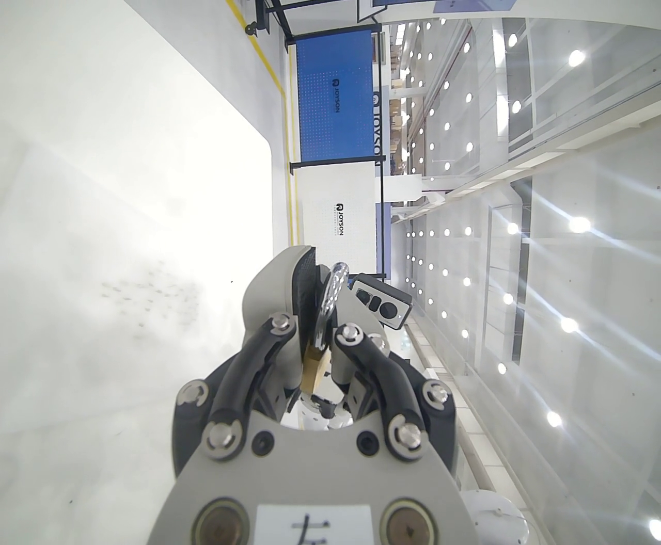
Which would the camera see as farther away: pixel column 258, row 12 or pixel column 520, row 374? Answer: Pixel column 520, row 374.
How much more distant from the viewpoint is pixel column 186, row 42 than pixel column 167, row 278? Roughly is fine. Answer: About 0.9 m.
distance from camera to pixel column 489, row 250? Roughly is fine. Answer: About 5.1 m.
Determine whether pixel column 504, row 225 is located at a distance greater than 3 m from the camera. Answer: Yes.
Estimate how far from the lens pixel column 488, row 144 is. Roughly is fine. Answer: About 4.6 m.
